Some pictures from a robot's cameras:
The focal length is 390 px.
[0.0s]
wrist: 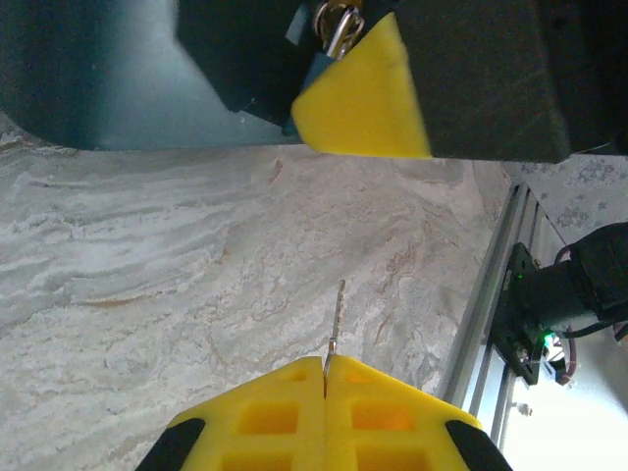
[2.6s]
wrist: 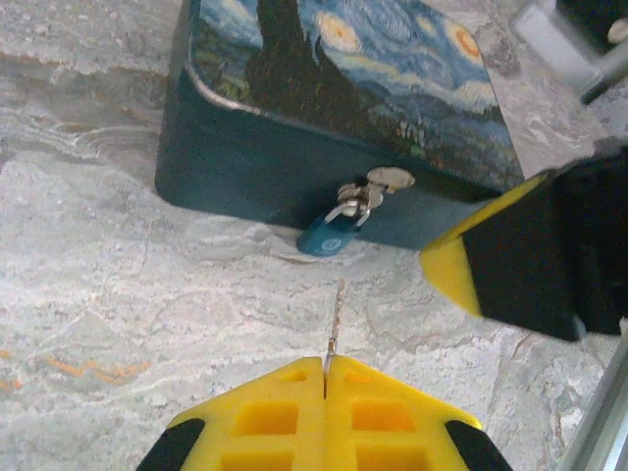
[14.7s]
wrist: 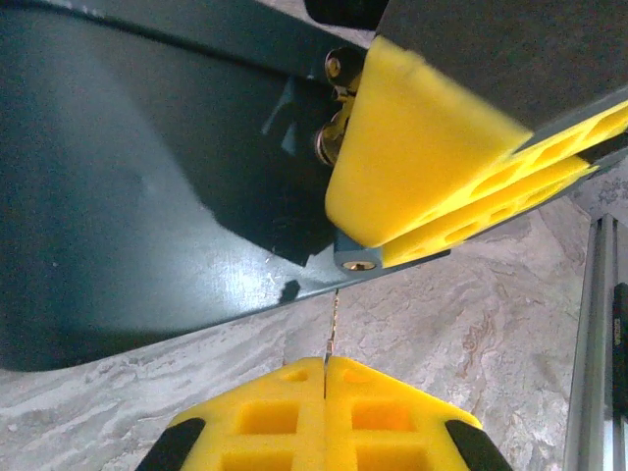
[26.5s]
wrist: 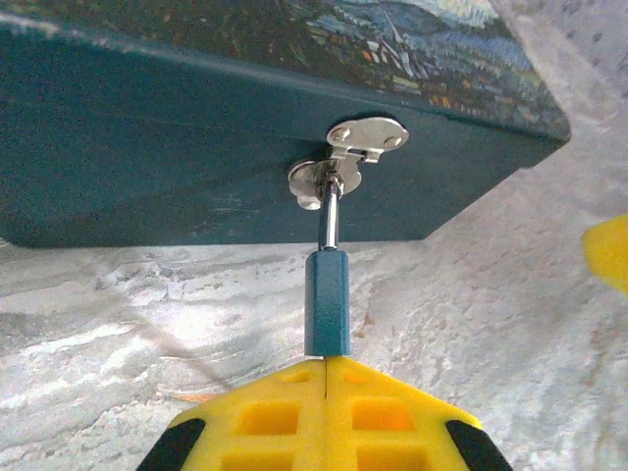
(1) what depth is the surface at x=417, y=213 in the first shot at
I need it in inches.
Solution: 14.6 inches
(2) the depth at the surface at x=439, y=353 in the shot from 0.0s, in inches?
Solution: 11.9 inches
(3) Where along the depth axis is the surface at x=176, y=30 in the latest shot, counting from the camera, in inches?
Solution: 2.5 inches
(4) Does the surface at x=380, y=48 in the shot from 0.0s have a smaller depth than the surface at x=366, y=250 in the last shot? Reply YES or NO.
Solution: YES
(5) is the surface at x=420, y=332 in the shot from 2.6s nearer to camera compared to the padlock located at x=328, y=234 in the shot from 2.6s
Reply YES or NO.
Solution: NO
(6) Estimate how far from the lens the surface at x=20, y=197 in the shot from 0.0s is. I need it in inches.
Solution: 6.0 inches
